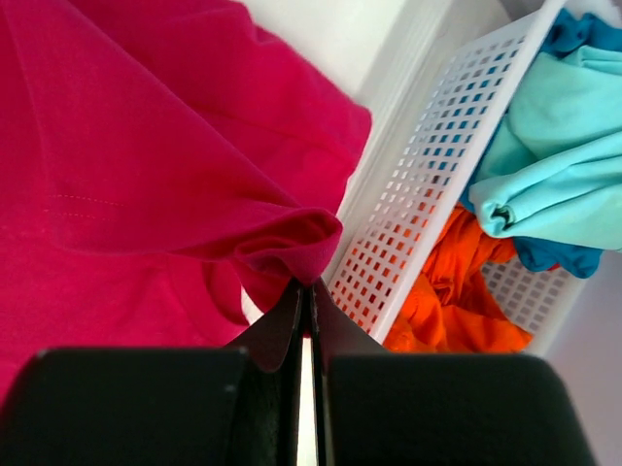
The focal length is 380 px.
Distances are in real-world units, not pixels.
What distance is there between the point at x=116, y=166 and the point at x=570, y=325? ~439mm
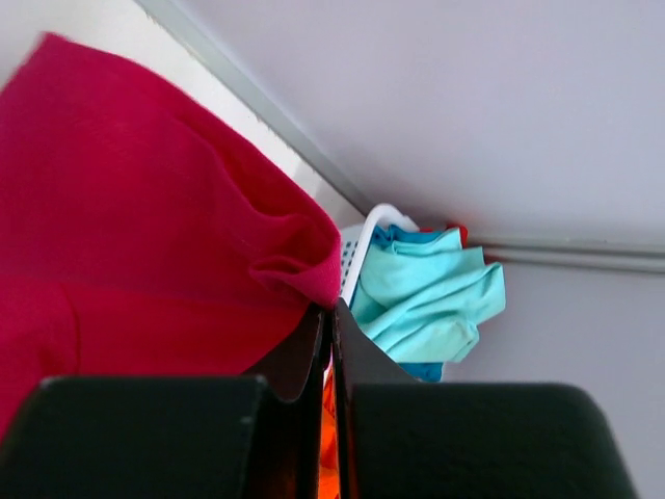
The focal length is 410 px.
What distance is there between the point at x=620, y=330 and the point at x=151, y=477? ~571mm
